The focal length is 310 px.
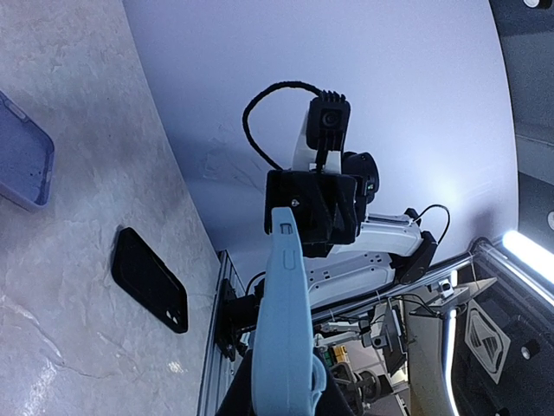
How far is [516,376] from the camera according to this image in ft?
8.35

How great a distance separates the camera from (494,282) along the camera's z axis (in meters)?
0.70

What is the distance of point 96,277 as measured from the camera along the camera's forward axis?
24.9 centimetres

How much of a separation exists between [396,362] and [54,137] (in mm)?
1016

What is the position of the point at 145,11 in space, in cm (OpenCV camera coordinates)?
(-30.0, -44.8, 55.1)

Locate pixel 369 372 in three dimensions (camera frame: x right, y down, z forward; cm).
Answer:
(72.6, 129.7, 212.4)

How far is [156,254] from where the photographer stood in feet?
1.20

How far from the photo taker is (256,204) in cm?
73.2

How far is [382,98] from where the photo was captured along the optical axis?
0.66 m

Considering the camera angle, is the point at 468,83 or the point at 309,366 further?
the point at 468,83

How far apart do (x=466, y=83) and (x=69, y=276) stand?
2.945ft

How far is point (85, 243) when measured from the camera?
0.25 m

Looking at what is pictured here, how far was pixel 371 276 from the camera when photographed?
58.6cm

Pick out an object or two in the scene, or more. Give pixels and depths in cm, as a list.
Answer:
- light-blue phone case (282,328): 6.5 cm

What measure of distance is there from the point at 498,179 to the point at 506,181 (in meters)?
0.05

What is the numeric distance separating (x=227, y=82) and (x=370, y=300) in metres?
0.69

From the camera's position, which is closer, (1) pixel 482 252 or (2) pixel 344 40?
(2) pixel 344 40

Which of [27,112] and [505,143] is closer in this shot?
[27,112]
